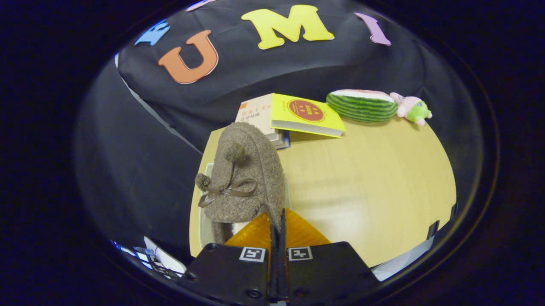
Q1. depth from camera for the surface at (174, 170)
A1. 28 inches

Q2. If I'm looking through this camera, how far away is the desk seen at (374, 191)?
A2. 12 inches

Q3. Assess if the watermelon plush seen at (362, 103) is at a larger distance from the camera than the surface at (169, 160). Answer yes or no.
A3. No

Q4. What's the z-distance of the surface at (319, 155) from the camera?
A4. 17 inches

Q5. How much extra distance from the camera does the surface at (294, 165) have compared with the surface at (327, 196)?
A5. 4 inches

